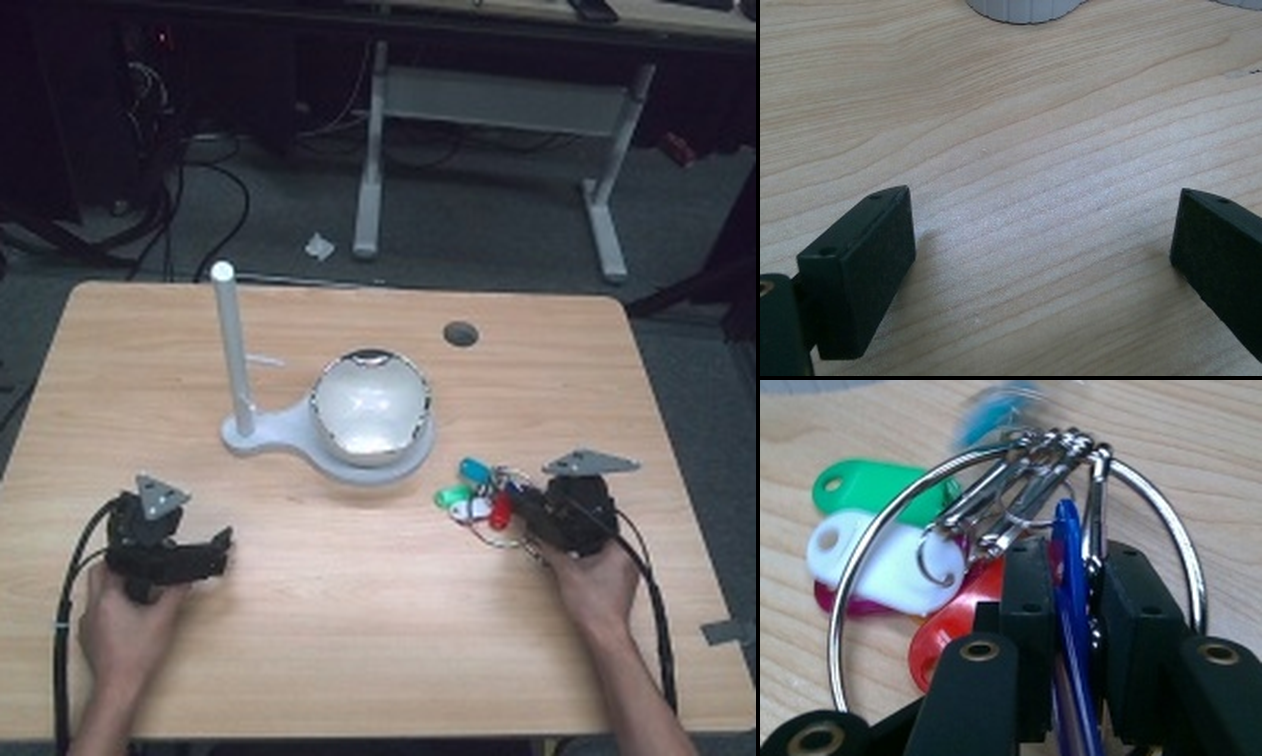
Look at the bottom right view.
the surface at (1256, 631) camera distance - 11.6 cm
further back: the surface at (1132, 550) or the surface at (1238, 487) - The surface at (1238, 487)
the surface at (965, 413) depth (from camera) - 16.1 cm
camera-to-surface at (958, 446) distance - 15.4 cm
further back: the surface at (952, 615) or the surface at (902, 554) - The surface at (902, 554)
